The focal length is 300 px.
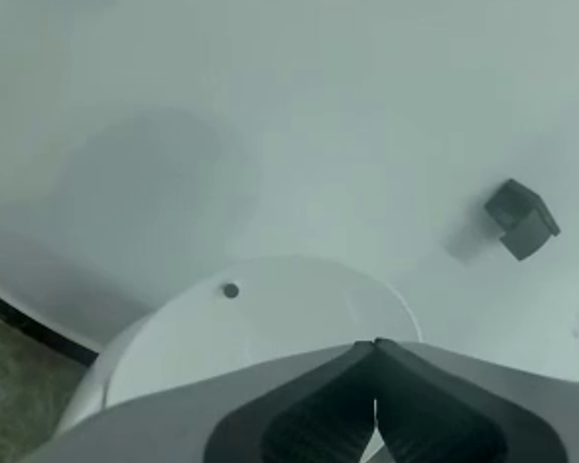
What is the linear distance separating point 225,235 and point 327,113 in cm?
30.3

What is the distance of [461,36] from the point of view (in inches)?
15.87

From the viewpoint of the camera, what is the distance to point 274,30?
407 mm

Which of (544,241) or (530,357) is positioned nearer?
(544,241)

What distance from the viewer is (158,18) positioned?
0.390 metres

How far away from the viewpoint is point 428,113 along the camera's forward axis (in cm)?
48.2

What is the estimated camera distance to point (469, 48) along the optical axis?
414 millimetres

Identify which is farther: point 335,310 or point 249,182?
point 249,182

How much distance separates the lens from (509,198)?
21.96 inches

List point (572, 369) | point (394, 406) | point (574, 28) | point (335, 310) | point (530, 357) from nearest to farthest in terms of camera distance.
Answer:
1. point (394, 406)
2. point (335, 310)
3. point (574, 28)
4. point (530, 357)
5. point (572, 369)

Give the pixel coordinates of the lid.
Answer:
(247, 302)

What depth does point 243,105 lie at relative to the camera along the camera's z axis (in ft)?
1.539

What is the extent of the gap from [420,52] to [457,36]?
3.26 inches

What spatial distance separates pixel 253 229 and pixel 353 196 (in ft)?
0.677

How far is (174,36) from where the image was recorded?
0.406 m

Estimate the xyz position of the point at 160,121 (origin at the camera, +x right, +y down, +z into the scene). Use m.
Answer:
(-0.219, -0.175, 0.476)

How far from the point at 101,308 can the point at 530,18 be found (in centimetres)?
112.9

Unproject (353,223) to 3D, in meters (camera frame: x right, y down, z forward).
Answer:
(0.129, -0.015, 0.600)
